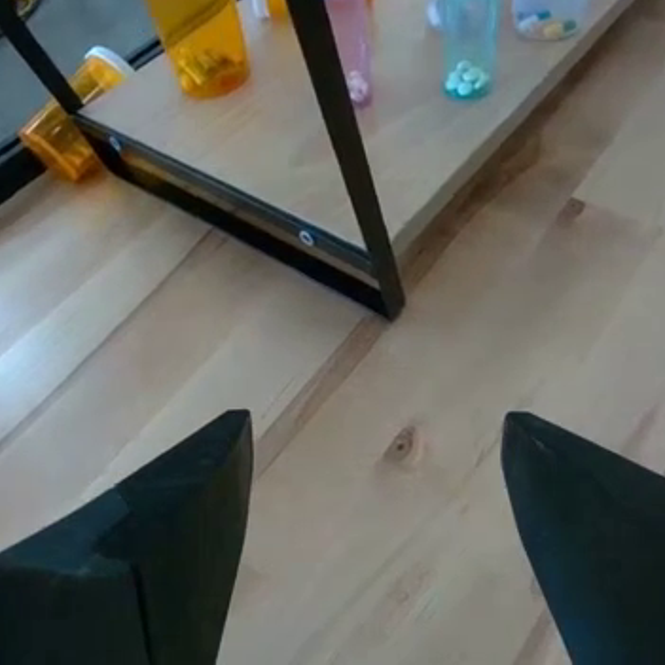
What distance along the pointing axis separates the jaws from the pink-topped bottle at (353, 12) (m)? 0.197 m.
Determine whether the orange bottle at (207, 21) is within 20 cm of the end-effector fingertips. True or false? False.
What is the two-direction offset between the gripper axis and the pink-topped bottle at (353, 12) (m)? Right 0.002 m, up 0.094 m.
